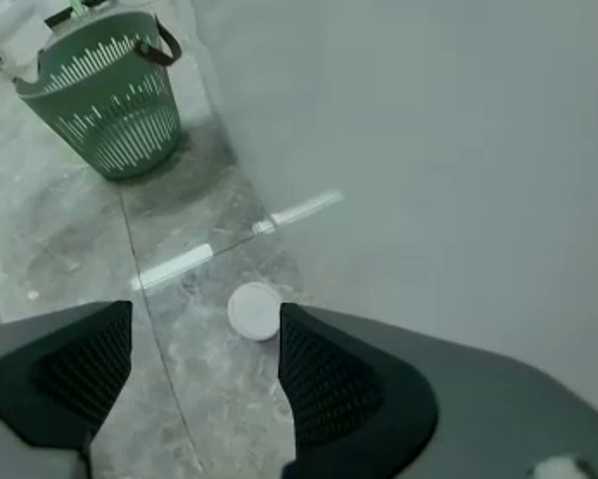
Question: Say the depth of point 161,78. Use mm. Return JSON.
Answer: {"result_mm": 404}

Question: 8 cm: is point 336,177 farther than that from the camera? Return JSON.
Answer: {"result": true}

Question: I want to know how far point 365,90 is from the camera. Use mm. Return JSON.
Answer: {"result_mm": 123}

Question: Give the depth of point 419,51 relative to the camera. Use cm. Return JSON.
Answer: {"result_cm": 8.5}

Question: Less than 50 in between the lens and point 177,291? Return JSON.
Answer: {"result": true}

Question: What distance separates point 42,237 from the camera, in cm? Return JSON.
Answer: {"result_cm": 45.3}

